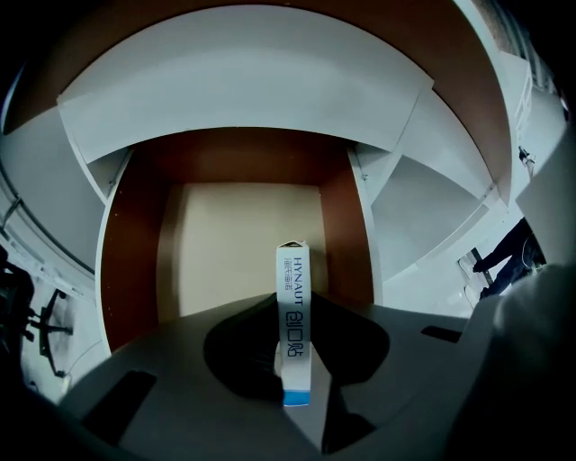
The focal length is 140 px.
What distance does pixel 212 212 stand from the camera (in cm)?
20.8

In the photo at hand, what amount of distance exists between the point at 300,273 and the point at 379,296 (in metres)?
0.091

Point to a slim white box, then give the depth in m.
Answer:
[294, 316], 0.085 m

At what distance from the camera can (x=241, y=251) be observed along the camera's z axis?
0.199 metres

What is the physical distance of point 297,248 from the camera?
0.094 metres

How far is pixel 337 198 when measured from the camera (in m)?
0.176

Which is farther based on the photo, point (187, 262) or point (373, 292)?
point (187, 262)

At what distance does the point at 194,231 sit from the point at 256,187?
5.01 inches

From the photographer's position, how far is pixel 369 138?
0.091 metres

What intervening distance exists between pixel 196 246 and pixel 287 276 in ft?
0.584

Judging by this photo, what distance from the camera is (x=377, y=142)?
9.3 cm

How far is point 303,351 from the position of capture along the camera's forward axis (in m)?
0.081

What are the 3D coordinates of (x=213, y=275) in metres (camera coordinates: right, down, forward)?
(-0.114, 0.071, 0.186)

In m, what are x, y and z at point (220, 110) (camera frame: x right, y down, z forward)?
(-0.046, -0.081, 0.068)

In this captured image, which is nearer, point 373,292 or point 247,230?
point 373,292

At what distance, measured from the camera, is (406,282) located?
1.900 feet

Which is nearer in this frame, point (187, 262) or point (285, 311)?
point (285, 311)

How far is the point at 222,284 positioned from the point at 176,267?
8.5cm

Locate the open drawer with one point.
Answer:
(127,262)
